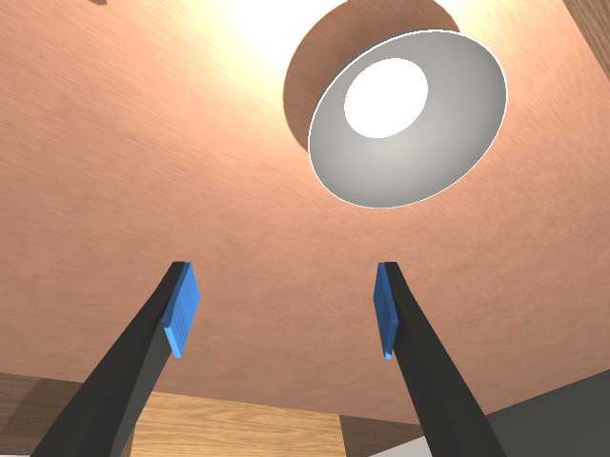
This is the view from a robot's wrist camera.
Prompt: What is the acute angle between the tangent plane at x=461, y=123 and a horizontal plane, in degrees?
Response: 54 degrees

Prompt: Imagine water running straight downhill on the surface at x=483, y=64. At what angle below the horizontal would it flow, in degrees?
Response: 65 degrees

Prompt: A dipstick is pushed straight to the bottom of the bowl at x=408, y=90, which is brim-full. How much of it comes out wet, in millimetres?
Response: 75 mm

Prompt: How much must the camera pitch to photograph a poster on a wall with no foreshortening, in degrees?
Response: 43 degrees

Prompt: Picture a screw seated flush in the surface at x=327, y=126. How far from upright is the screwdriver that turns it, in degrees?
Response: 49 degrees

